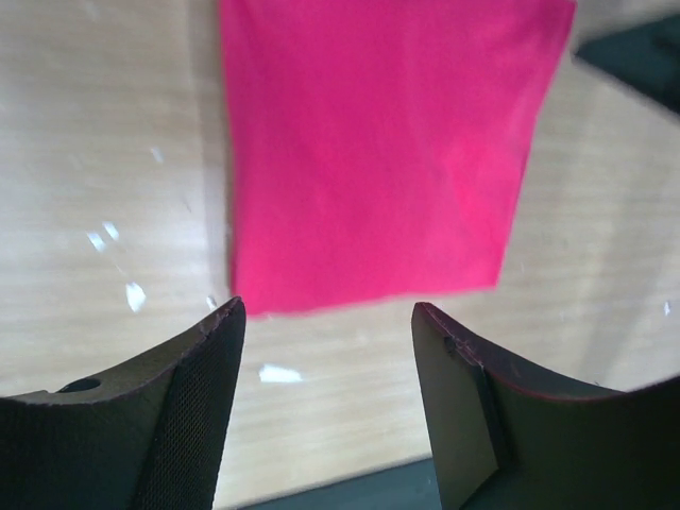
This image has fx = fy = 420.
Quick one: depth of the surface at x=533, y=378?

About 7.9cm

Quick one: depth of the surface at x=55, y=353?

About 25.4cm

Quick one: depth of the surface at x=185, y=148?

About 23.4cm

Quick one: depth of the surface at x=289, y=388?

About 33.7cm

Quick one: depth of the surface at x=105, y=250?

About 24.1cm

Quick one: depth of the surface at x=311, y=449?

About 37.7cm

